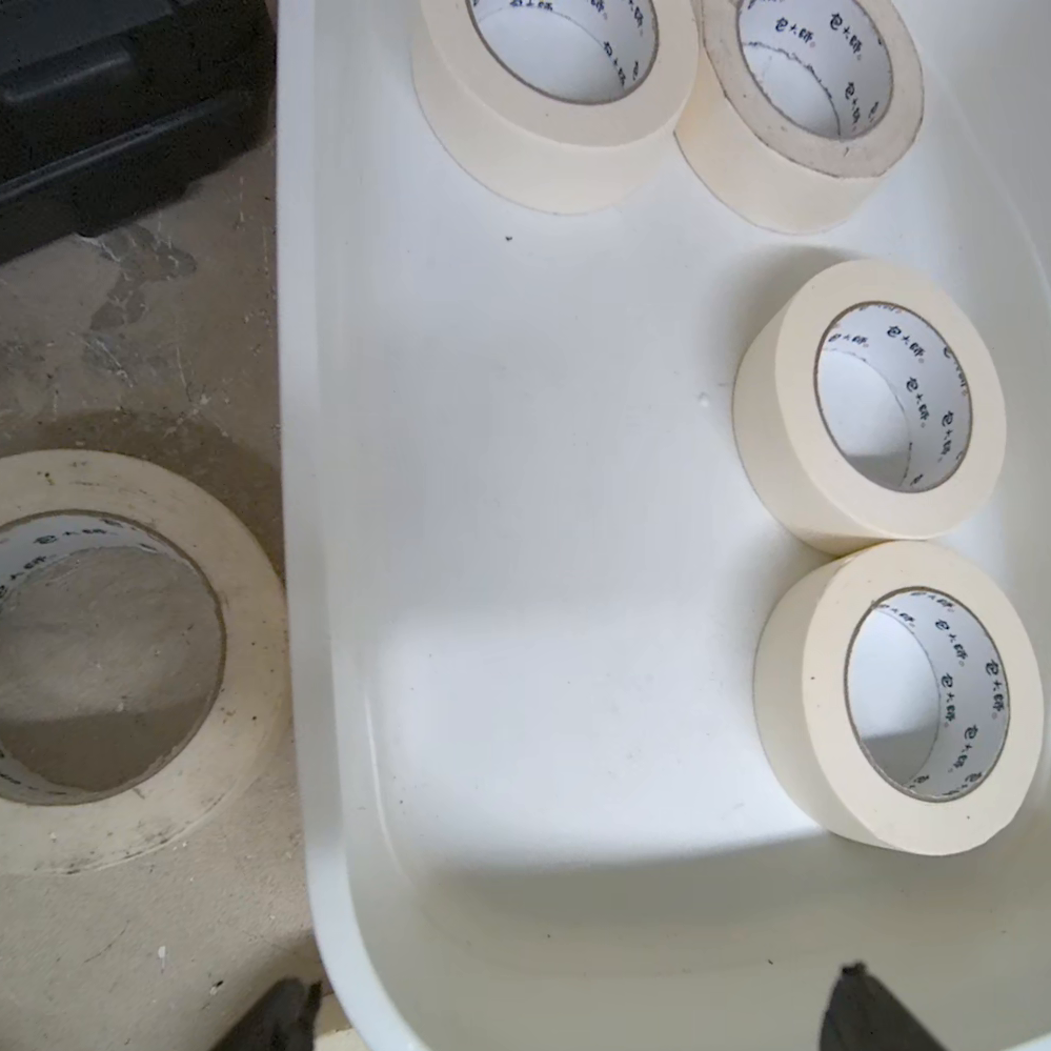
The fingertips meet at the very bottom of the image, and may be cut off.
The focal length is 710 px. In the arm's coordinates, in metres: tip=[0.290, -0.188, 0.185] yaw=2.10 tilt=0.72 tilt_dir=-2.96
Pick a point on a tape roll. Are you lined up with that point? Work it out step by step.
Tape roll: at (27, 510)
Going straight down, the gripper lands at: (451, 868)
Offset right in the image ≈ -0.130 m
Offset up in the image ≈ 0.100 m
Image right, in the arm's axes = (cos(yaw), sin(yaw)) = (cos(2.10), sin(2.10)) = (-0.505, 0.863)
Image up, in the arm's axes = (-sin(yaw), cos(yaw)) = (-0.863, -0.505)
Move = offset right * image right + offset up * image up = -0.130 * (-0.505, 0.863) + 0.100 * (-0.863, -0.505) = (-0.021, -0.163) m
New position = tip + move = (0.290, -0.188) + (-0.021, -0.163) = (0.269, -0.351) m
Distance to move = sqrt((-0.021)^2 + (-0.163)^2) = 0.164 m
Lined up (within 0.02 m)? 0.164 >= 0.02, so no
